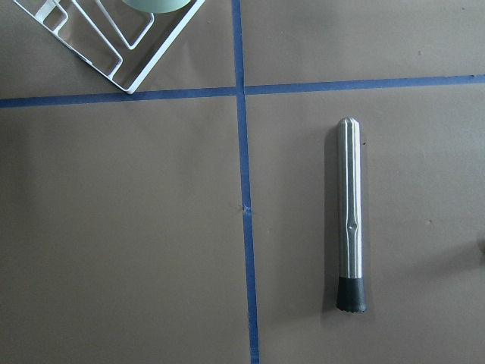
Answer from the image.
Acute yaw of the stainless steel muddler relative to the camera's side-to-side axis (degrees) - 89°
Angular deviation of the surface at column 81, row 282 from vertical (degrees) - 90°
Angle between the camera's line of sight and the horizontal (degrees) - 89°
